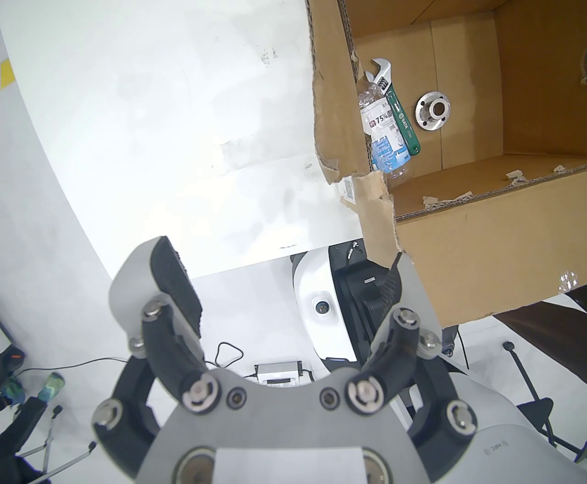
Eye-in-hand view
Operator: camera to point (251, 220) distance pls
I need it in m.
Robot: 0.396 m
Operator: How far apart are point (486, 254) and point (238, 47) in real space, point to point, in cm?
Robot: 41.7 cm
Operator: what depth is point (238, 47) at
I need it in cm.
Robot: 30.4 cm
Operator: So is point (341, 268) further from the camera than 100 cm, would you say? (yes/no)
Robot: no
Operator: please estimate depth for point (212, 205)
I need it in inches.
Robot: 15.2 in
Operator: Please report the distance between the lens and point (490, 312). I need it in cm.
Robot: 21.8 cm
